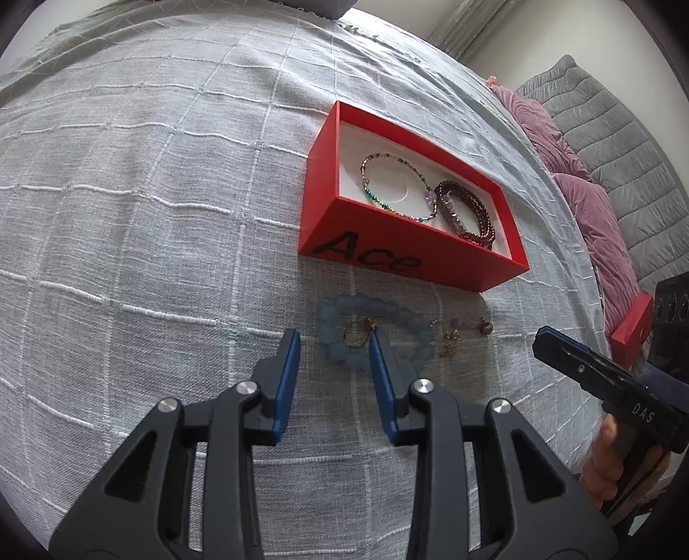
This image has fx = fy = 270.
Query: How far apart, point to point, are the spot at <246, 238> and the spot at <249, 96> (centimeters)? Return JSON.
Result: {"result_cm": 16.3}
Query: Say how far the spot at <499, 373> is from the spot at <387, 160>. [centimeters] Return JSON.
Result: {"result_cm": 20.4}
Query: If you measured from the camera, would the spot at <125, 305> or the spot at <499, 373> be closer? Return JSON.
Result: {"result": "spot at <125, 305>"}
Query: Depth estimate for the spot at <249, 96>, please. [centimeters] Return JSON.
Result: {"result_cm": 20.8}
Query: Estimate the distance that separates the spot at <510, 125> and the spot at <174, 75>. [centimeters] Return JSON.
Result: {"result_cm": 98.1}
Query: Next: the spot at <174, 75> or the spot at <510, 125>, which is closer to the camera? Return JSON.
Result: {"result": "spot at <174, 75>"}
